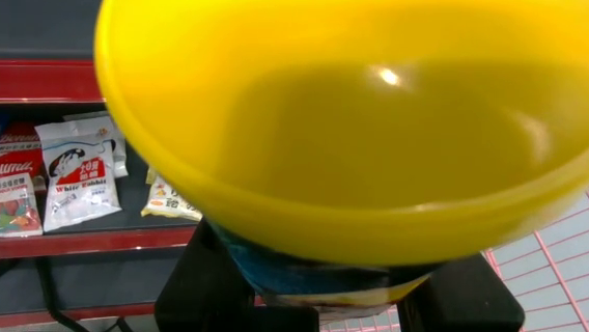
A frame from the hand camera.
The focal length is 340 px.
So how far away from us is the spot at pixel <33, 51> in this picture?
A: 15 cm B: 8 cm C: 30 cm

C

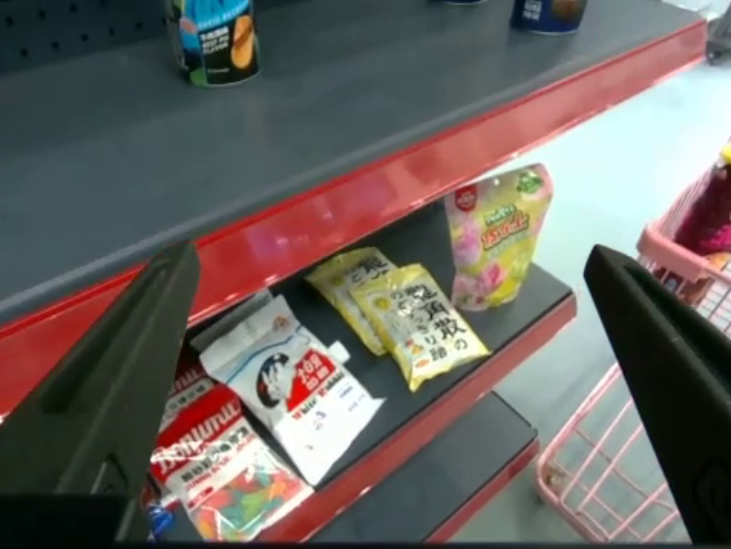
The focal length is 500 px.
So how far away from us is the spot at pixel <291, 321> in this picture?
A: 142 cm B: 69 cm

B

